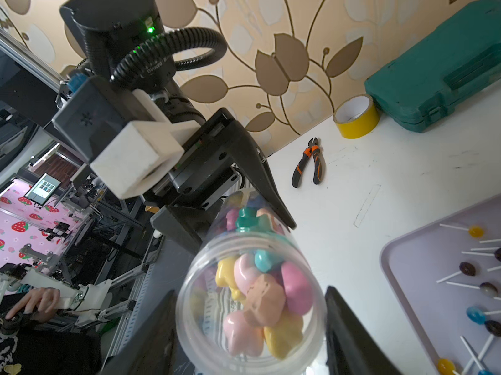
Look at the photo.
[INFO] end effector aim correction toward the jar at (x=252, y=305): Right by 3 mm, then down by 1 mm.
[INFO] the lilac tray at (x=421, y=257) left-right offset from the gripper axis: Right by 242 mm.
[INFO] camera depth of the lilac tray: 289 mm.
